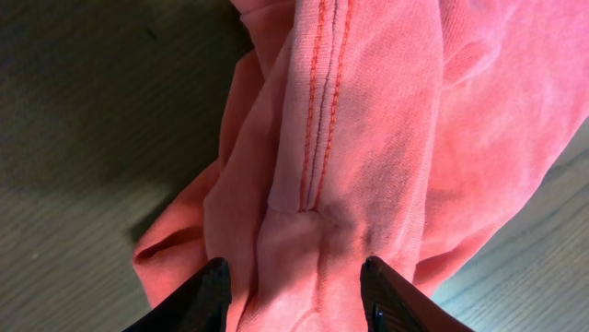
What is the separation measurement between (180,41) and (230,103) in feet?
0.120

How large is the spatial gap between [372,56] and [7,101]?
151 mm

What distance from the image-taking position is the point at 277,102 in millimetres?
114

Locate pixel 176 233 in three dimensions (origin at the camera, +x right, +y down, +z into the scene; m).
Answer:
(-0.057, 0.032, 0.142)

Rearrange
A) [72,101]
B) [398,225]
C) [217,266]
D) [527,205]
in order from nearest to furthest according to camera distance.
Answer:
[217,266]
[398,225]
[72,101]
[527,205]

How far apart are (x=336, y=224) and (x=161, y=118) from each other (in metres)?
0.094

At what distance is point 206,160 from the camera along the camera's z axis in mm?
147

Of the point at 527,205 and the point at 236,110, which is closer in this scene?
the point at 236,110

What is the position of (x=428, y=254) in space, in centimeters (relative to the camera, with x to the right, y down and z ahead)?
(6.6, 4.4, 14.8)

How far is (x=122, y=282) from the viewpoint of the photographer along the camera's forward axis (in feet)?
0.484

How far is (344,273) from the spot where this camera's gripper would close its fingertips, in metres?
0.027

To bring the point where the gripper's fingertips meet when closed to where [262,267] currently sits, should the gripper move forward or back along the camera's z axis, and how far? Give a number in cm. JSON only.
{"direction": "forward", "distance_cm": 2.2}

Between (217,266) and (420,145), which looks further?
(420,145)

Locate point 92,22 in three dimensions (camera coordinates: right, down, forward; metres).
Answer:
(-0.089, -0.062, 0.128)

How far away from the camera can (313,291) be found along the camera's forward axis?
11.7 centimetres

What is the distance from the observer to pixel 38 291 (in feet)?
0.461

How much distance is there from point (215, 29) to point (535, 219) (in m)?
0.224

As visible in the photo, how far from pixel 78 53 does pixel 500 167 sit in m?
0.204

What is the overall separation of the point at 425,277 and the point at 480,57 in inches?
4.36

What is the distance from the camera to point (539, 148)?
0.497 ft

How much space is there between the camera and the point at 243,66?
0.442 ft

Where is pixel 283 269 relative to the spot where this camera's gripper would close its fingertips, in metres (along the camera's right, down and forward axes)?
(-0.004, 0.006, 0.020)

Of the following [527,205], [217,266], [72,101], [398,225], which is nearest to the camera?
[217,266]

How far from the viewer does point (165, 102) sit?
0.139 m

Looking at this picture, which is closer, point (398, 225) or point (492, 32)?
point (398, 225)

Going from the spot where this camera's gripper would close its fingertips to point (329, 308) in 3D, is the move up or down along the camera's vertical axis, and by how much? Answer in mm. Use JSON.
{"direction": "down", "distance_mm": 22}

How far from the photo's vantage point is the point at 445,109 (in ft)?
0.461
